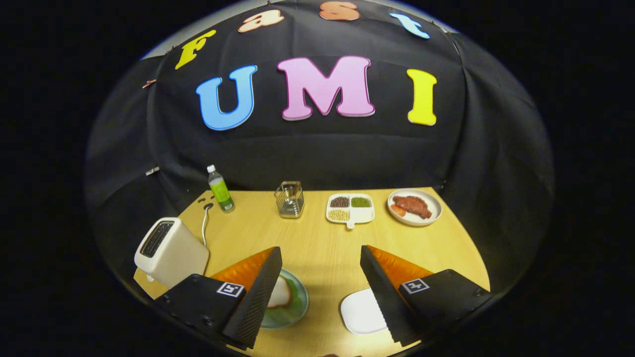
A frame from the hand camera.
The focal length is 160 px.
So is the spot at (x=270, y=179) further from the camera than 1 meter, would you say? No.
What's the camera depth reading for the greens near (x=296, y=303)? (Unit: meters) 0.24 meters.
Which is the more distant of the spot at (x=201, y=206) and the table near (x=317, y=243)? The spot at (x=201, y=206).
Has the spot at (x=304, y=119) got more than 1 meter of space between it and the camera? No.
Give me the range from the camera to the spot at (x=380, y=82). (Unit: meters) 0.47 meters.
